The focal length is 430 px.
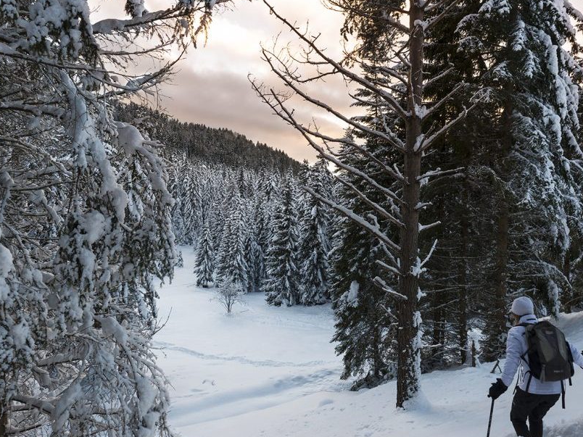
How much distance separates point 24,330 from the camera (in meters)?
3.68

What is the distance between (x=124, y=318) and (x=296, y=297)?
144ft

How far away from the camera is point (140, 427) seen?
4.25m

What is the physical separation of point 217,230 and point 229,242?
1845cm

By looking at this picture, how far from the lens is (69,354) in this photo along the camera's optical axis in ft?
14.3

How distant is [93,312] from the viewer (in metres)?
4.42

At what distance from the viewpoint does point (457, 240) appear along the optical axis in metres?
12.4

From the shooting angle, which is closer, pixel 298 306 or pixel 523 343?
pixel 523 343

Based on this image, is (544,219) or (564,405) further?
(544,219)

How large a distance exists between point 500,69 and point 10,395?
1105 cm

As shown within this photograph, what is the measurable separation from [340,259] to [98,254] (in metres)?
12.4

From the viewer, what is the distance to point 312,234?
4416 centimetres

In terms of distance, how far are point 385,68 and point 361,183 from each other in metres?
7.25

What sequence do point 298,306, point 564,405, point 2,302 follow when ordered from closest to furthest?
point 2,302, point 564,405, point 298,306

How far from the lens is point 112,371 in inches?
163

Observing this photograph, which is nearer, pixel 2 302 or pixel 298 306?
pixel 2 302

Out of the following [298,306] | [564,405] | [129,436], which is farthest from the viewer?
[298,306]

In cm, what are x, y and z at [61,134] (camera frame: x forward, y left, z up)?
(519, 272, 100)

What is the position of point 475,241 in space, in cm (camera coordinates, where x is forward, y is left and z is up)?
(1252, -545, -69)

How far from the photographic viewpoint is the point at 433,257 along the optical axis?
1287 cm

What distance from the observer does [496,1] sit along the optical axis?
1017cm

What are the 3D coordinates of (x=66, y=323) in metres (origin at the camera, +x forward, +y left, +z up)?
(4.11, 2.13, -1.00)

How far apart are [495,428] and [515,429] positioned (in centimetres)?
60
